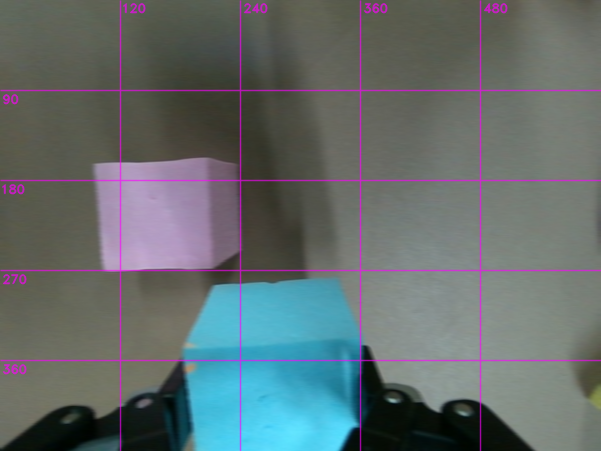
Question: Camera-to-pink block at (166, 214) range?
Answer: ~18.8 cm.

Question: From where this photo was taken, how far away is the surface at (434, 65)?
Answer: ~22.8 cm.

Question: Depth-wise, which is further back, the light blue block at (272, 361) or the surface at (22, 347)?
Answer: The surface at (22, 347).

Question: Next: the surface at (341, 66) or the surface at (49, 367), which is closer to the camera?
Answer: The surface at (341, 66).

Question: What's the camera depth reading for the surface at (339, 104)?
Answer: ~23.5 cm.

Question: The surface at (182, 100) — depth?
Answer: ~24.1 cm.

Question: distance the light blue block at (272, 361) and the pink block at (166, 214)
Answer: ~10.6 cm.

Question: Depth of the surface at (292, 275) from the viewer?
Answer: ~24.9 cm.

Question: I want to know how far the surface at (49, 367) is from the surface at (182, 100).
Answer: ~22.0 cm.

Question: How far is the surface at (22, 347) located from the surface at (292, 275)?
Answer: ~21.0 cm.

